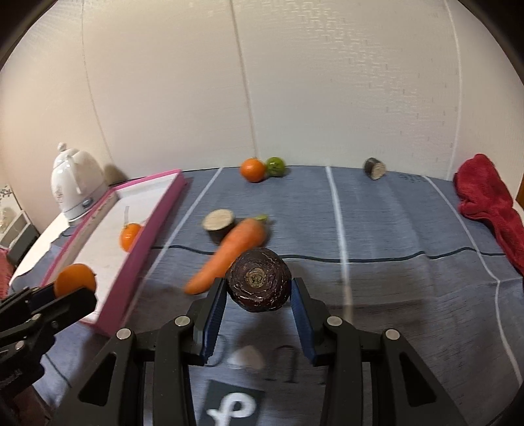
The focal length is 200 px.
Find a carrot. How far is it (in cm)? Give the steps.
Pixel: (248, 234)
Edges: (184, 290), (263, 222)
Size in the image = √((263 - 184)² + (290 - 222)²) = 104 px
Physical size ≈ 9.9 cm
Depth = focal length × physical size / size in the image = 200 × 9.9 / 104 = 19.0 cm
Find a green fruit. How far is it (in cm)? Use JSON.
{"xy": [275, 164], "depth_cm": 30.0}
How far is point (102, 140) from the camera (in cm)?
36.7
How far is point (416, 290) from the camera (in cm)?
13.3
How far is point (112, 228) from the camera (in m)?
0.279
